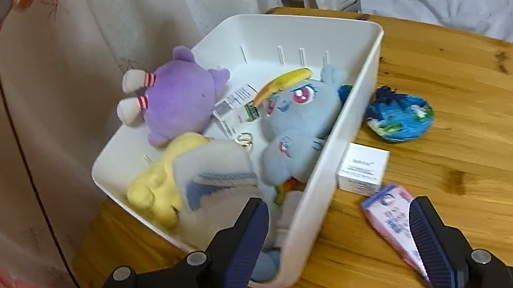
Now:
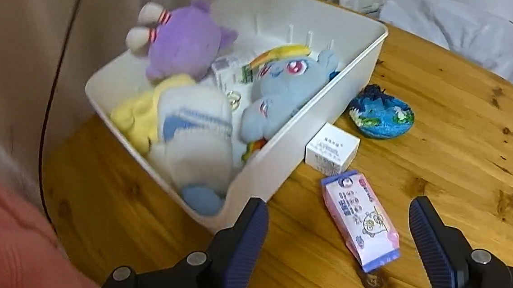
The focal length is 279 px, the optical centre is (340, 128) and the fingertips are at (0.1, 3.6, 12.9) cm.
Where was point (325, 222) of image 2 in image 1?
[377, 244]
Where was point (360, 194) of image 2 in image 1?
[405, 207]
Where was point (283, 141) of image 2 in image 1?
[320, 180]
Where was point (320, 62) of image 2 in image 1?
[324, 81]
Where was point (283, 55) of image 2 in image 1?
[285, 85]
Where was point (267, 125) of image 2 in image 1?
[292, 164]
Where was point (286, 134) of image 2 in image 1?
[321, 172]
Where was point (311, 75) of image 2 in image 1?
[321, 99]
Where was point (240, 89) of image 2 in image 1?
[249, 128]
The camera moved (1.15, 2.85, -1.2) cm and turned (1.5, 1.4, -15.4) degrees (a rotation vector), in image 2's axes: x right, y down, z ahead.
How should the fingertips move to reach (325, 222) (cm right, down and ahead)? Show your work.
Same point in image 1: (377, 244)
Lens distortion: too large to triangulate
Depth by eye ~ 24.7 cm
Right of the camera ~ -1.4 cm
Down from the camera ~ 8.8 cm
Offset = (right, down, depth) - fingertips = (-1.4, 8.8, 24.7) - (0.1, 3.6, 12.9) = (-1.5, 5.2, 11.8) cm
Is that point where the fingertips would close? no
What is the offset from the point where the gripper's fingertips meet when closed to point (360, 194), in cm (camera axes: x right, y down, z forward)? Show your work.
Same point in image 1: (405, 207)
Lens distortion: too large to triangulate
Depth by eye ~ 24.7 cm
Right of the camera ~ 1.9 cm
Down from the camera ~ 6.0 cm
Offset = (right, down, depth) - fingertips = (1.9, 6.0, 24.7) - (0.1, 3.6, 12.9) = (1.8, 2.4, 11.8) cm
Is that point where the fingertips would close? no
